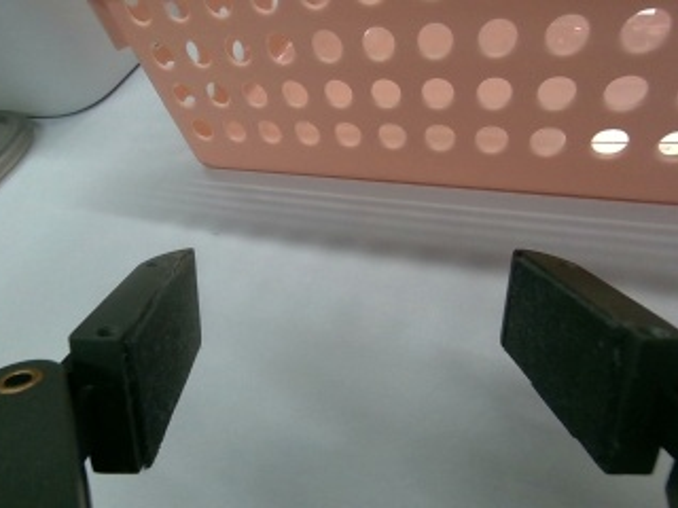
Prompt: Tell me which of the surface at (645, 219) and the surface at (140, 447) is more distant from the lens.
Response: the surface at (645, 219)

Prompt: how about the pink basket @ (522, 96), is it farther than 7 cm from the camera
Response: yes

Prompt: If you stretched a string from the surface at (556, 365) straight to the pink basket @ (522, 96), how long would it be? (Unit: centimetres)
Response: 7.5 cm

